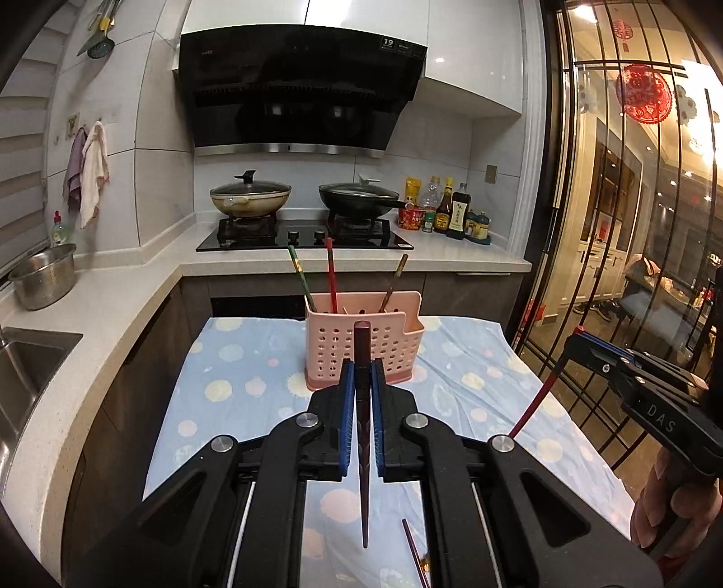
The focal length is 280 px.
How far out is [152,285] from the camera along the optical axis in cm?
55.3

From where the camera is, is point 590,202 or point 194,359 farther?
point 590,202

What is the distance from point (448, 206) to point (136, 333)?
4.277 ft

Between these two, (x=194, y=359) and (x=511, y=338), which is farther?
(x=511, y=338)

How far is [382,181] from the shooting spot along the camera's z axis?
132.8 centimetres

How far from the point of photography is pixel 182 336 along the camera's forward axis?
723 millimetres

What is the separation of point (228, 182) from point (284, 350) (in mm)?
1021

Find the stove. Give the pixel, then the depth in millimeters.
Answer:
(305,235), 1015 millimeters

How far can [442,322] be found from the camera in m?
0.643

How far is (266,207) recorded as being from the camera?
0.922m

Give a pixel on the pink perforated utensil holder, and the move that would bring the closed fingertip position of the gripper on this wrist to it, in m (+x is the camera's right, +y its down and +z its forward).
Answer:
(331, 350), offset (-0.044, 0.048, 0.266)

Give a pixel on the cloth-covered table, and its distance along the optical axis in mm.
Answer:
(235, 362), 454 mm

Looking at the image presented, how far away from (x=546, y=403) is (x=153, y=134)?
1.272m

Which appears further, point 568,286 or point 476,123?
point 568,286

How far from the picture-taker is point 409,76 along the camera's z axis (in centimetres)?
79.2

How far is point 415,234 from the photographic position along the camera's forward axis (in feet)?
3.975

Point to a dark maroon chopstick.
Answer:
(363,434)

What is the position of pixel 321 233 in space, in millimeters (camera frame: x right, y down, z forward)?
(-136, -206, 925)

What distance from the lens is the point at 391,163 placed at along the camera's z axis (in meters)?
1.302

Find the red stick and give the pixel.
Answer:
[533, 407]

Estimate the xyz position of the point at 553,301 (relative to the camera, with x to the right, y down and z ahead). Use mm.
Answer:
(1701, 64, 2050)

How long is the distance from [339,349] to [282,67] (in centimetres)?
94.3
